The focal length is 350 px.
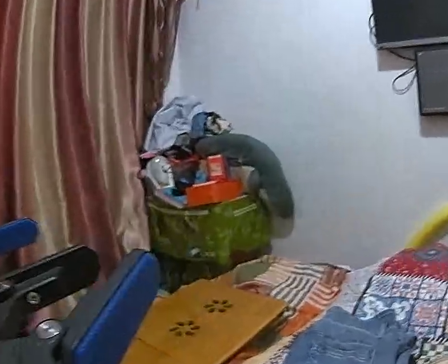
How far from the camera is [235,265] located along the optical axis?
168.3 cm

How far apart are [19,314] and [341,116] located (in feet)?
5.44

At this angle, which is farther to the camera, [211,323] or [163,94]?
[163,94]

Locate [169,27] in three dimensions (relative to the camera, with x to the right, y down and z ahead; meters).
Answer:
(-0.383, -0.965, 2.098)

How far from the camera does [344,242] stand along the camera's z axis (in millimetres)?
1700

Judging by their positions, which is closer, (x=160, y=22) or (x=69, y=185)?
(x=69, y=185)

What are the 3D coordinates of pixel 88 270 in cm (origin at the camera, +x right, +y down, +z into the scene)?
(-5.9, 3.7, 14.0)

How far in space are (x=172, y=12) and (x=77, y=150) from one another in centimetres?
107.5

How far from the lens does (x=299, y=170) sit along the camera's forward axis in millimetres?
1802

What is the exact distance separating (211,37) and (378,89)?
1.10m

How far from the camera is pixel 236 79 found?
6.495ft

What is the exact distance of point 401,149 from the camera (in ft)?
4.68

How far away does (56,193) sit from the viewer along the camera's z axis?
5.112 feet

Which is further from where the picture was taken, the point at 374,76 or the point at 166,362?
the point at 374,76

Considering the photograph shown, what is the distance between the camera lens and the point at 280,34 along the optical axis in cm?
174.7

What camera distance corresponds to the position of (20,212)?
1402mm

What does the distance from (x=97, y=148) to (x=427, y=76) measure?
5.229 ft
